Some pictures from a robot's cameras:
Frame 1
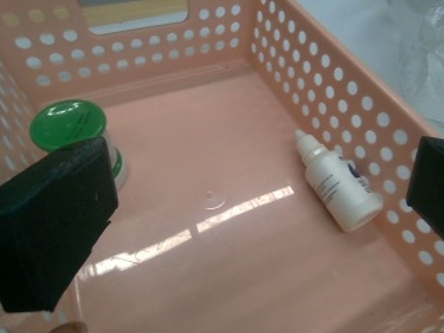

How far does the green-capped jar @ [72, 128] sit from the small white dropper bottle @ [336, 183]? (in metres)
about 0.164 metres
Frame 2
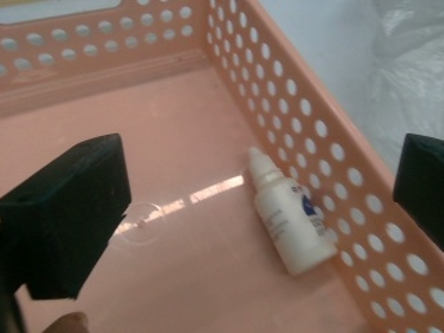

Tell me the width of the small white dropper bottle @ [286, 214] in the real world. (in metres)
about 0.030 metres
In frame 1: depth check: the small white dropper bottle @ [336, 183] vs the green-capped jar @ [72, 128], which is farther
the small white dropper bottle
